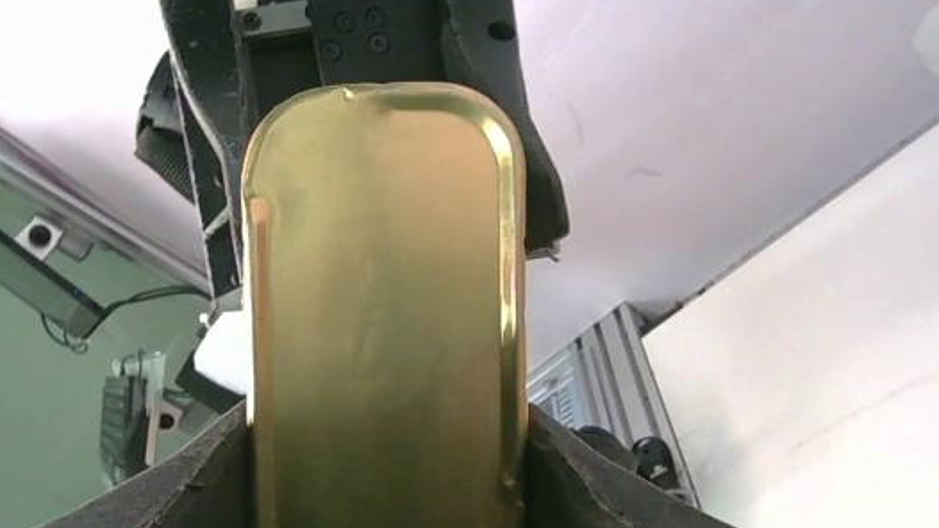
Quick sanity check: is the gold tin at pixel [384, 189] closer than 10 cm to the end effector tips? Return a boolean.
true
